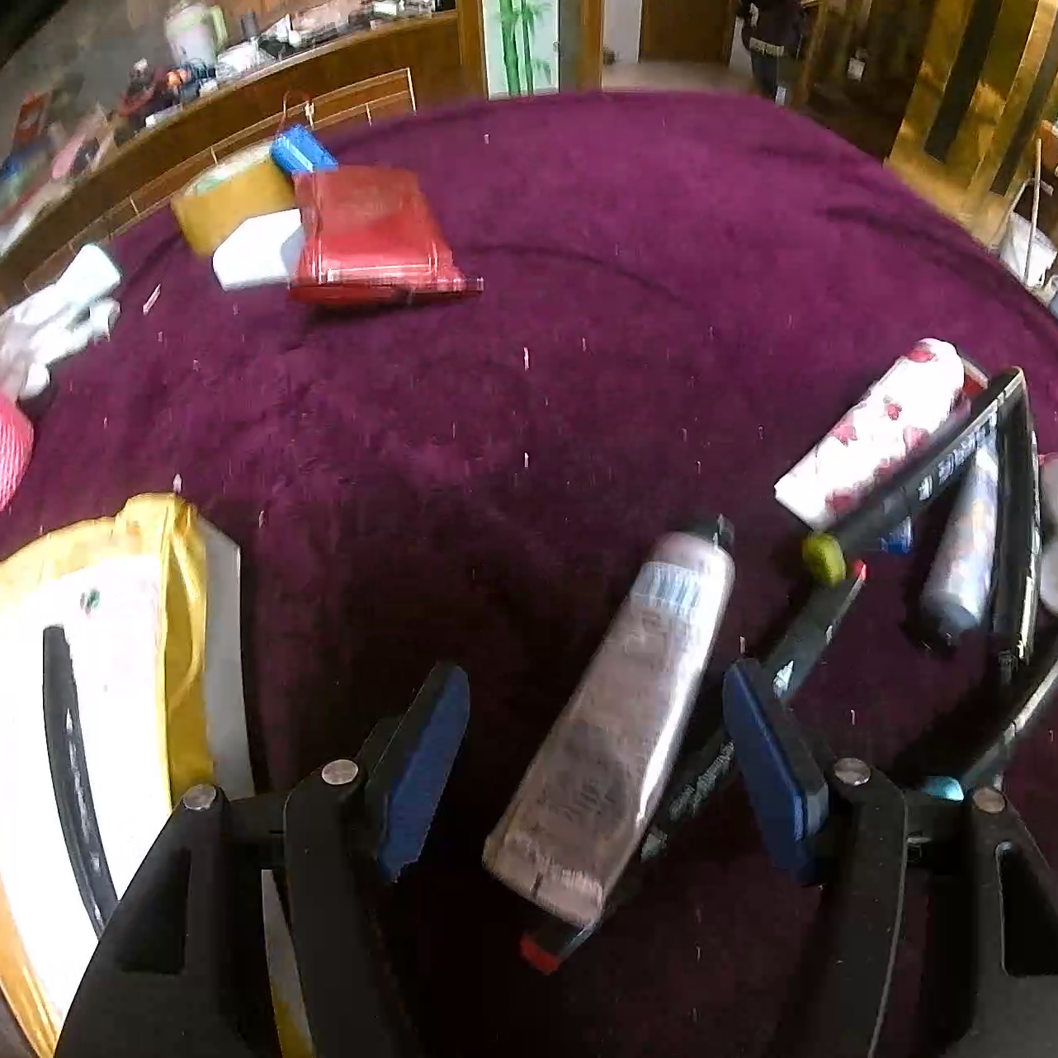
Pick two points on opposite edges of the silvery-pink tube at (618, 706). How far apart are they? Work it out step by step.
Actual size ~ 2.8 cm
Opposite edges: (577, 685), (681, 740)
Size in the image = sqrt((681 - 577)**2 + (740 - 685)**2) = 118 px
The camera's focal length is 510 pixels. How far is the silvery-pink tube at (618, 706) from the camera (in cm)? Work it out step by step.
Depth = focal length * actual size / size in the image = 510 * 2.8 / 118 = 12.1 cm
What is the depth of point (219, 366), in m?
0.19
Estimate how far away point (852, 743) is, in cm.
12.6
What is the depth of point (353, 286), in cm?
17.6
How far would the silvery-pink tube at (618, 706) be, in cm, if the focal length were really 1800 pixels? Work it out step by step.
Depth = focal length * actual size / size in the image = 1800 * 2.8 / 118 = 42.7 cm
